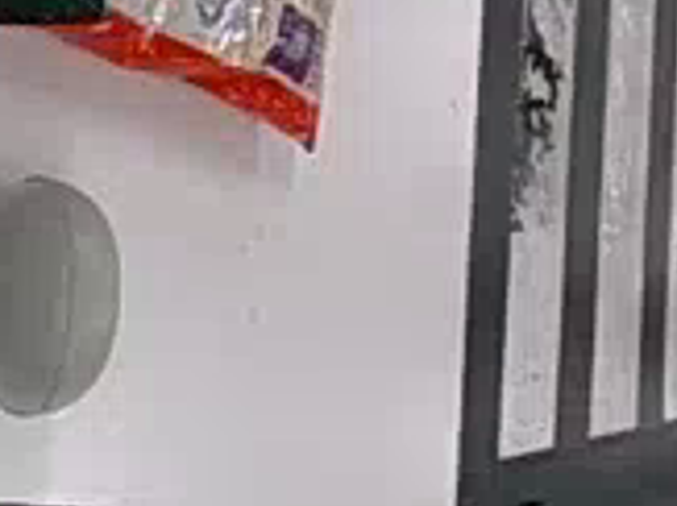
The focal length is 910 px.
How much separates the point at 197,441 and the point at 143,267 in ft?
0.263

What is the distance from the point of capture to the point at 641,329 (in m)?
3.482

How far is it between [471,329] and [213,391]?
190.5cm

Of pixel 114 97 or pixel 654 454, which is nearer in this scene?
pixel 114 97

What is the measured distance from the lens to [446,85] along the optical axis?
1.851ft

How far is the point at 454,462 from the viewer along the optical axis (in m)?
0.574

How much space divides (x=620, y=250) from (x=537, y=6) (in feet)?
3.544

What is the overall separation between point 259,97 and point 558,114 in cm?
248.0

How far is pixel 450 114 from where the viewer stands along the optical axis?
568 millimetres

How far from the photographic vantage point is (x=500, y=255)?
2.387 meters

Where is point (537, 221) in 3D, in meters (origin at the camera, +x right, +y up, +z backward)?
(0.582, 0.091, -2.581)

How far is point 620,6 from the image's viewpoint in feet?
10.459

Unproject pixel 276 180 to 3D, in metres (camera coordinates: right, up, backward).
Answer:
(-0.028, 0.034, -0.427)

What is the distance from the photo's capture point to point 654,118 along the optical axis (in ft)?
11.784

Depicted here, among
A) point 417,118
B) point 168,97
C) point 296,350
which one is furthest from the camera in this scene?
point 417,118

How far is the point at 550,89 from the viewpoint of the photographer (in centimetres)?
264.6

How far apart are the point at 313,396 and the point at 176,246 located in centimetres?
12.0

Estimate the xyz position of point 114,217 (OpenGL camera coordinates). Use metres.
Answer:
(-0.083, 0.013, -0.349)

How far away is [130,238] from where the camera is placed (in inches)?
13.99

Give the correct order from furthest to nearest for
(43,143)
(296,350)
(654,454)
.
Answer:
(654,454) > (296,350) > (43,143)

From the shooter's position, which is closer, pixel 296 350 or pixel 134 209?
pixel 134 209

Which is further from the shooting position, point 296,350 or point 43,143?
point 296,350

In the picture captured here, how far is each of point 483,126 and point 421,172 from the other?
1809mm
